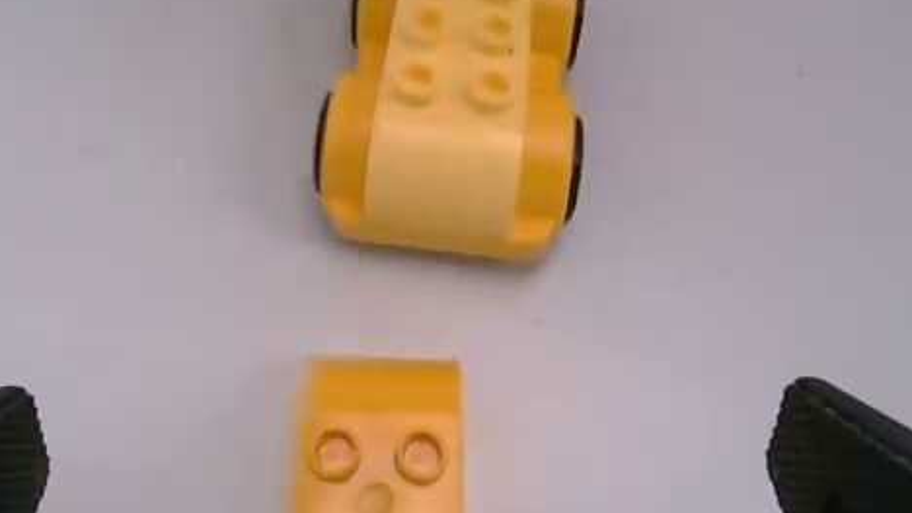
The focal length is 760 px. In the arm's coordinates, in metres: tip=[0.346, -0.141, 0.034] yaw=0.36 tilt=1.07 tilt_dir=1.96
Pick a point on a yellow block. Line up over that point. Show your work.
Yellow block: at (377, 486)
Going straight down, the gripper lands at: (428, 498)
Gap right in the picture ≈ -0.009 m
Gap up in the picture ≈ 0.002 m
Picture right, in the arm's axes = (cos(yaw), sin(yaw)) = (cos(0.36), sin(0.36)) = (0.936, 0.352)
Picture up, in the arm's axes = (-sin(yaw), cos(yaw)) = (-0.352, 0.936)
Move = gap right * picture right + gap up * picture up = -0.009 * (0.936, 0.352) + 0.002 * (-0.352, 0.936) = (-0.009, -0.001) m
New position = tip + move = (0.346, -0.141) + (-0.009, -0.001) = (0.337, -0.142) m
Length of the move = sqrt((-0.009)^2 + (-0.001)^2) = 0.009 m
Lined up to begin with (within 0.02 m)? 0.009 < 0.02, so yes
